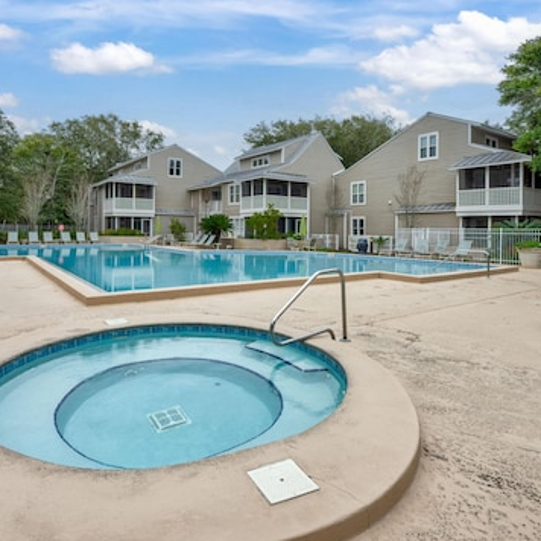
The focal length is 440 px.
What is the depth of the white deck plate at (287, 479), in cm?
225.0
